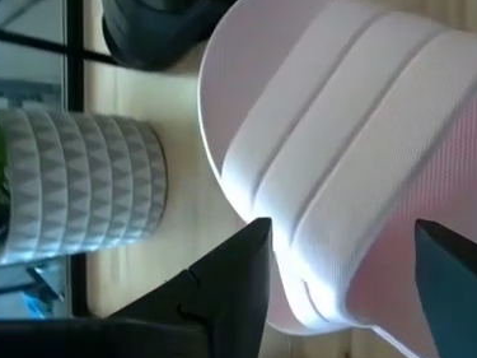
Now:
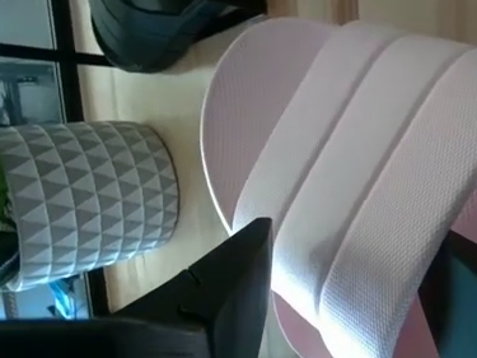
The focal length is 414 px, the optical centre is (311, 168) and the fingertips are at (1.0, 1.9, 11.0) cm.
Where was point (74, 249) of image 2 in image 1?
[62, 226]
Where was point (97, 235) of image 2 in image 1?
[85, 215]
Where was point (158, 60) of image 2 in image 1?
[159, 57]
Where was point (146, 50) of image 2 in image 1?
[149, 45]
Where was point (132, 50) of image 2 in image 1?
[136, 44]
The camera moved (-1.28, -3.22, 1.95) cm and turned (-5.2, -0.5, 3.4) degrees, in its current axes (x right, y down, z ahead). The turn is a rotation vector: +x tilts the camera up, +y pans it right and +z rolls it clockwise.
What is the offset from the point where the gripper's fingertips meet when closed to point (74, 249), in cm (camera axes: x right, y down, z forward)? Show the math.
Match in image 1: (62, 226)
Lens distortion: small
Without the rotation = (62, 226) rotated by (5.2, 0.5, -3.4) degrees = (72, 202)
Shift in y = 202 - 249 = -47 px
Pixels from centre = 202 - 168 = 34 px
Depth = (focal length * move down - pixels from centre * move ahead) / shift = (414 * (-3.22) - 34 * 1.95) / (-47) = (-1333.08 - 66.3) / (-47) = -1399.38 / (-47) = 29.8 cm
Right of the camera: about -17.3 cm
Down from the camera: about 5.9 cm
From the fingertips = (right, down, depth) - fingertips = (-17.3, 5.9, 29.8) - (1.0, 1.9, 11.0) = (-18.3, 4.0, 18.8) cm
Between the fingers? no
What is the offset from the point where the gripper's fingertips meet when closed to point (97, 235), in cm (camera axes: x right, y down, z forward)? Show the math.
Match in image 1: (85, 215)
Lens distortion: small
Without the rotation = (85, 215) rotated by (5.2, 0.5, -3.4) degrees = (93, 190)
Shift in y = 190 - 235 = -45 px
Pixels from centre = 190 - 168 = 22 px
Depth = (focal length * move down - pixels from centre * move ahead) / shift = (414 * (-3.22) - 22 * 1.95) / (-45) = (-1333.08 - 42.9) / (-45) = -1375.98 / (-45) = 30.6 cm
Right of the camera: about -16.0 cm
Down from the camera: about 5.0 cm
From the fingertips = (right, down, depth) - fingertips = (-16.0, 5.0, 30.6) - (1.0, 1.9, 11.0) = (-17.0, 3.1, 19.6) cm
Between the fingers? no
